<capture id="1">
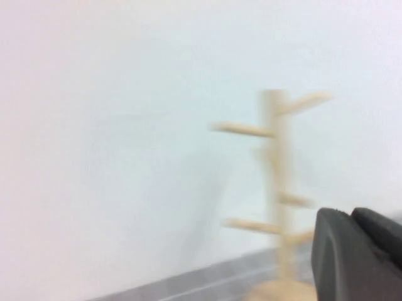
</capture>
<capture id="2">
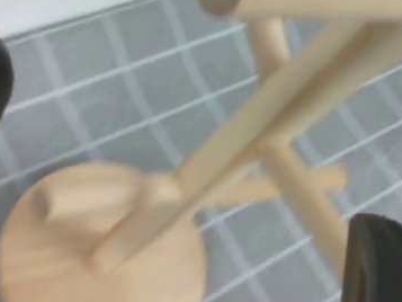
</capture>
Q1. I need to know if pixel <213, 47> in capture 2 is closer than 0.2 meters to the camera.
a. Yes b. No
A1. b

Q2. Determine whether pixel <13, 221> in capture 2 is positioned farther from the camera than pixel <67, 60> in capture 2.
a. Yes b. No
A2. b

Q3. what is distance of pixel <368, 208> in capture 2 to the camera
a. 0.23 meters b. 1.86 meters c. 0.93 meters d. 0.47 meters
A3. d

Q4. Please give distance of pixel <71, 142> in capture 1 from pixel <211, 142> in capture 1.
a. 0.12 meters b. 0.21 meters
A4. b

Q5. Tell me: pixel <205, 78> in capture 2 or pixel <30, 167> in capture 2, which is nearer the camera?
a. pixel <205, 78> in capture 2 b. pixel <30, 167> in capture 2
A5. b

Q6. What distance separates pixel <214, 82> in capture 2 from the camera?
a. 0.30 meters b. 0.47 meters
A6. b

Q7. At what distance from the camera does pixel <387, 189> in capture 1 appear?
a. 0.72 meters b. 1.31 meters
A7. a

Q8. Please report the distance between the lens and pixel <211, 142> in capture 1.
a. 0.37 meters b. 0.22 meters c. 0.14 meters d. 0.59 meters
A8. d

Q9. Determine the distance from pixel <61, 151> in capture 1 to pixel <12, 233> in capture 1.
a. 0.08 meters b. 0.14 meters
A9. b

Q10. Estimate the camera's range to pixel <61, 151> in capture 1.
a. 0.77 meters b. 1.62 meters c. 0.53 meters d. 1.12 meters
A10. c

